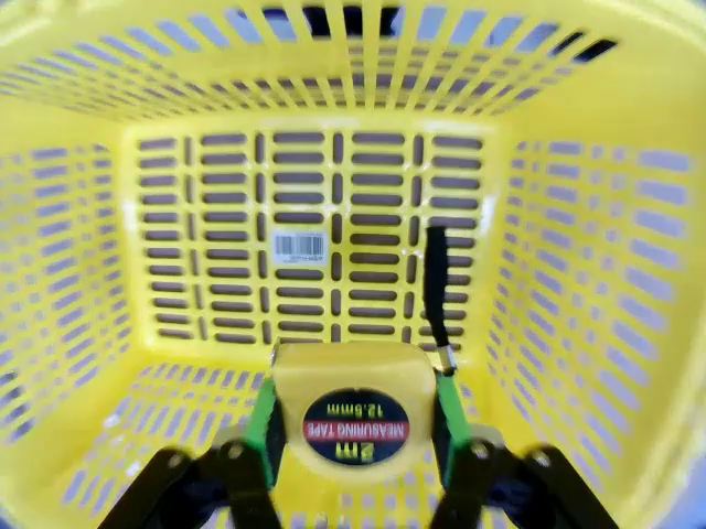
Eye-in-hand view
Operator: Check whether the distance from the camera to point [482, 374] is below 40 cm. Yes or no?
Robot: Yes.
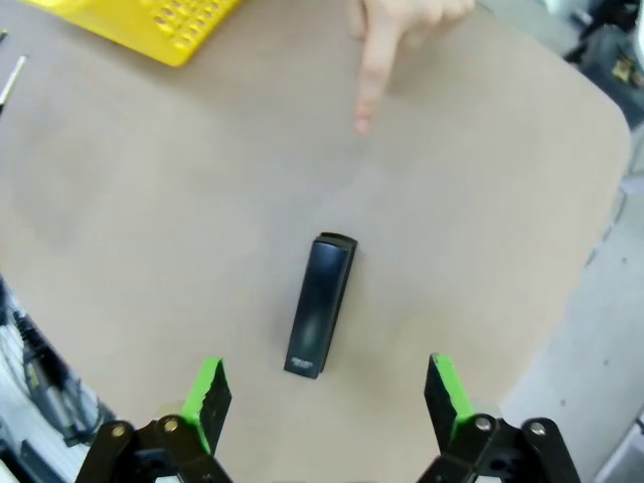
Operator: Check whether the distance from the camera to the stapler seen at [320, 305] is below 60 cm. Yes or no?
Robot: Yes.
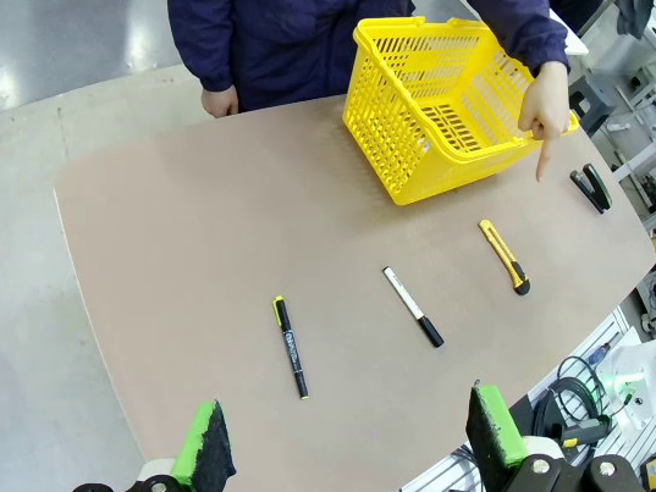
Operator: Check whether the distance from the camera to the knife seen at [503, 255] is below 160 cm. Yes or no?
Robot: Yes.
